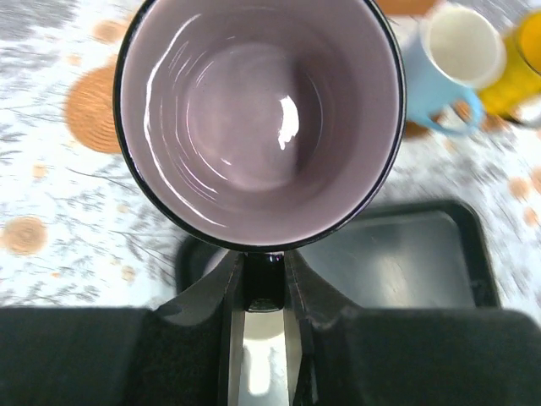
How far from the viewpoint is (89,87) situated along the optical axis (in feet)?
1.153

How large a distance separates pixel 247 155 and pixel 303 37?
0.150 ft

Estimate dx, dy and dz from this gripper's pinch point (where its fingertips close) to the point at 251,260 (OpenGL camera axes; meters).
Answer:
(-0.004, -0.001, 0.029)

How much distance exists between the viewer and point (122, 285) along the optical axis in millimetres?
328

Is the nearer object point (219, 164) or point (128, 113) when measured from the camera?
point (128, 113)

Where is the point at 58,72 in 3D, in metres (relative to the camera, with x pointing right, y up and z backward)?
(-0.235, 0.148, -0.356)

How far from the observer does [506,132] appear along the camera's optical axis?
426 mm

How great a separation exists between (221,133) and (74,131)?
0.294 m

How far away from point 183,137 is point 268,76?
0.039 m

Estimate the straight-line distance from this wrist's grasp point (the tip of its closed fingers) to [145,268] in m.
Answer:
0.227

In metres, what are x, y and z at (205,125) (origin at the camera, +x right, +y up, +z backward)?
(-0.025, 0.030, -0.122)

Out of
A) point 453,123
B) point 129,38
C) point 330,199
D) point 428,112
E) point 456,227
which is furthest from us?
point 453,123

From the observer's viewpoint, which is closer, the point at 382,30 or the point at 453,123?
the point at 382,30

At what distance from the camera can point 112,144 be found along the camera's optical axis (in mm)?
345

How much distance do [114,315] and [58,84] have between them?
16.27 inches

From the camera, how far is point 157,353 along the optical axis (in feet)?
0.125

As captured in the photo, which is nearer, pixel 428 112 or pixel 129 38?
pixel 129 38

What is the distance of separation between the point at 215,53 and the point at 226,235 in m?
0.065

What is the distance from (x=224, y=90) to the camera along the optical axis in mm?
121

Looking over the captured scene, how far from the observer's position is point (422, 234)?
0.383 meters

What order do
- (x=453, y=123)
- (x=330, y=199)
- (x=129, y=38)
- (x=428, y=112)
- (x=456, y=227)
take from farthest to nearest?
(x=453, y=123) → (x=456, y=227) → (x=428, y=112) → (x=330, y=199) → (x=129, y=38)

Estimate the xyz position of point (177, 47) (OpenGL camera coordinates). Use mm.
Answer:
(-31, 51, -104)

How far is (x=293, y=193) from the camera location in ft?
0.408

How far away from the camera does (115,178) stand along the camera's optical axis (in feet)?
1.133

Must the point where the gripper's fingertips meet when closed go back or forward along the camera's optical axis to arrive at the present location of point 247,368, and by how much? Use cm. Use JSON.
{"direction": "forward", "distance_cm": 11.3}

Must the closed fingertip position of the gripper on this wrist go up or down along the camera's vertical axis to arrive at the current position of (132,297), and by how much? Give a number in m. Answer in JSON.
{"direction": "down", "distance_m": 0.071}

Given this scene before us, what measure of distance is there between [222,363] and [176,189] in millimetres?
58
